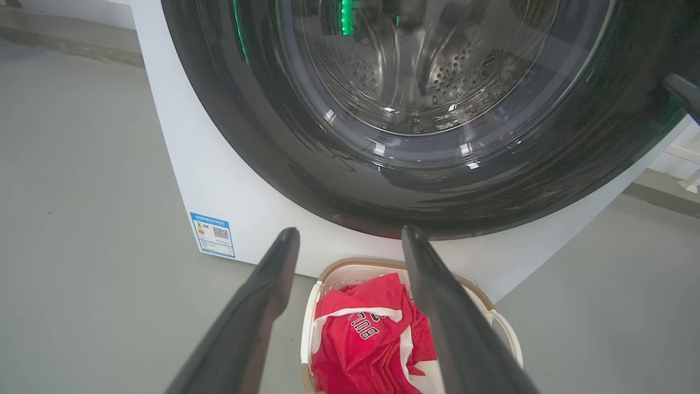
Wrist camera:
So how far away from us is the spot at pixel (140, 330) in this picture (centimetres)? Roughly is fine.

Around 47 centimetres.

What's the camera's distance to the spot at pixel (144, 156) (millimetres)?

Roughly 798 millimetres.

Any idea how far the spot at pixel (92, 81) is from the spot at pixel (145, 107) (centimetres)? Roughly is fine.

About 32 centimetres apart.

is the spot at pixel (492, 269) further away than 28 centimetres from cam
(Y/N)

Y.

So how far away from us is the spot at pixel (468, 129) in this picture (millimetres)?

That's 345 millimetres.

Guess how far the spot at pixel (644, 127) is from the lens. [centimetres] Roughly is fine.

24 centimetres or so.

